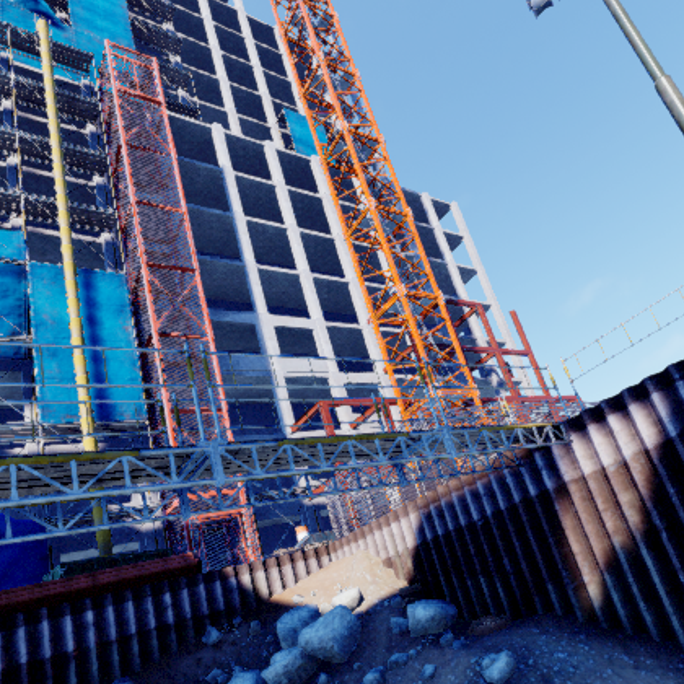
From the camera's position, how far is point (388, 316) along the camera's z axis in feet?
149

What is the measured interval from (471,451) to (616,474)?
11.4ft

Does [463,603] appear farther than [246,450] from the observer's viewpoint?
Yes

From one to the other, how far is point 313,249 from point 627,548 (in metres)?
35.4

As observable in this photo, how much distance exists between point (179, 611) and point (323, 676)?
614 cm

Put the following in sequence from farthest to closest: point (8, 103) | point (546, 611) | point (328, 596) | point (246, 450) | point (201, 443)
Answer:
point (8, 103)
point (328, 596)
point (546, 611)
point (246, 450)
point (201, 443)

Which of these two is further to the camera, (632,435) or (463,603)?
(463,603)

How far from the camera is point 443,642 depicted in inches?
427

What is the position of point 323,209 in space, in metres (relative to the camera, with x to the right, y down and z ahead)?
(-1.18, -10.38, 44.51)

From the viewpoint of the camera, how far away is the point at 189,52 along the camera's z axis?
53428 mm

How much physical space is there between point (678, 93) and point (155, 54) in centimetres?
4740

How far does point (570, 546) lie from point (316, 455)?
630 cm

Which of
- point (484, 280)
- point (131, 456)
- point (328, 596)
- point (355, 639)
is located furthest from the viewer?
point (484, 280)

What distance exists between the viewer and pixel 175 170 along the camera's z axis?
32468 mm

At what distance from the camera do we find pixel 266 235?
3955cm

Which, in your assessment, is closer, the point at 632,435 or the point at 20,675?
the point at 632,435

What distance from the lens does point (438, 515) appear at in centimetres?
1390

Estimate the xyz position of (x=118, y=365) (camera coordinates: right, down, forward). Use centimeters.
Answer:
(-1003, 129, 2533)

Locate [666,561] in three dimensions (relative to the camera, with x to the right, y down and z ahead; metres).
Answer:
(6.17, 4.15, 8.76)

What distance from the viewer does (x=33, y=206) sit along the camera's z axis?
2881 cm

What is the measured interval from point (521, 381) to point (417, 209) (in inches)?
801

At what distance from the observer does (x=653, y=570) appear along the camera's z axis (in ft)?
28.9

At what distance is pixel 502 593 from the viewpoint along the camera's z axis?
11747 mm
